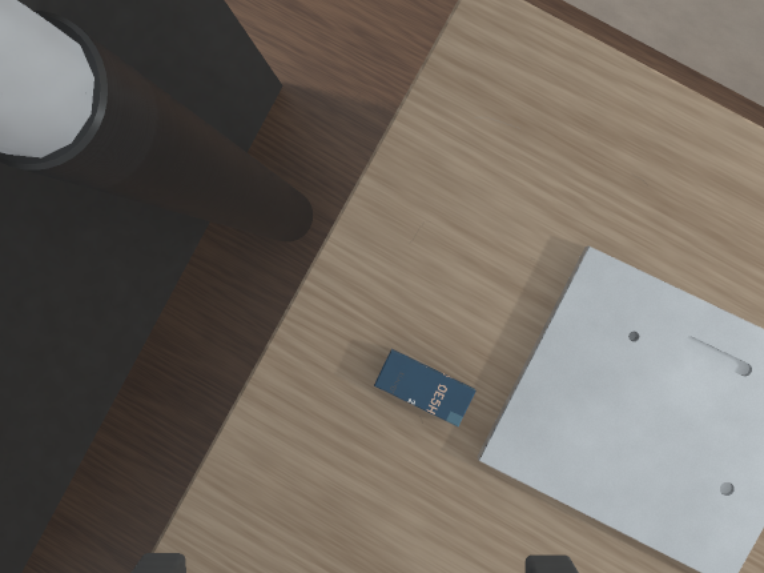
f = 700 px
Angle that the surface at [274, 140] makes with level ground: 0 deg
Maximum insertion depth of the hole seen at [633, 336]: 0.7 cm
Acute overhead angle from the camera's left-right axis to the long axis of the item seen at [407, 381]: 25 deg
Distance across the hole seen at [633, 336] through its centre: 0.6 cm
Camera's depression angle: 87 deg
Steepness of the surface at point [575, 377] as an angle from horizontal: 0 deg
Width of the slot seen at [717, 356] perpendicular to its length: 0.7 cm
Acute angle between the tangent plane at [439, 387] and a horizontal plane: 0 deg
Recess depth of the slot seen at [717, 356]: 0.3 cm
